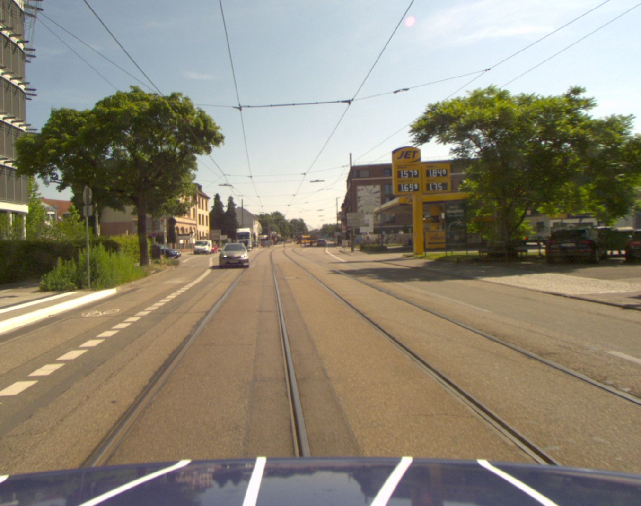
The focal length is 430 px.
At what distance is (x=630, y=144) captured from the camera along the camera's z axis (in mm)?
22507

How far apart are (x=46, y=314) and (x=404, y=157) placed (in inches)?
1050

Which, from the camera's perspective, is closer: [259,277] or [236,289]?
[236,289]

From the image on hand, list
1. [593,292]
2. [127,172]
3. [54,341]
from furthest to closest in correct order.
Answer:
[127,172], [593,292], [54,341]

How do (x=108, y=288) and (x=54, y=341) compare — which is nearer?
(x=54, y=341)

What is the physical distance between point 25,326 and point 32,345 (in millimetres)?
1856

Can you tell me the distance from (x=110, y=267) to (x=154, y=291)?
208cm

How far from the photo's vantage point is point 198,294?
13050 millimetres

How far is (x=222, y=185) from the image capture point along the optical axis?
4796 centimetres

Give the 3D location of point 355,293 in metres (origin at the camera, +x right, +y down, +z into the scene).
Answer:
(0.89, 1.21, 13.15)

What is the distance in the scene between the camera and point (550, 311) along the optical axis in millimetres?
10055

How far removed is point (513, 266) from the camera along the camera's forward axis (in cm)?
2123

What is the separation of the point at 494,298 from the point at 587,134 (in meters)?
12.2

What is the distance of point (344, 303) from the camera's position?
11347 mm

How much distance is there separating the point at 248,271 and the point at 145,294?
817 centimetres

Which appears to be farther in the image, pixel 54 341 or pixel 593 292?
pixel 593 292

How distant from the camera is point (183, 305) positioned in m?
10.7

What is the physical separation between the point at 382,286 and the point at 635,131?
15.8 meters

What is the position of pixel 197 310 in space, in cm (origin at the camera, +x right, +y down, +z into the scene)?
(-312, 141, 1034)

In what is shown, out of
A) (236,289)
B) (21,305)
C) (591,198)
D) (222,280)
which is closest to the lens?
(21,305)

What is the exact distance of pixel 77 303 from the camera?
1129 centimetres

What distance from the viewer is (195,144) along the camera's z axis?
2366cm

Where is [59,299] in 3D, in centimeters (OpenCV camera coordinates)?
(-792, 141, 1203)
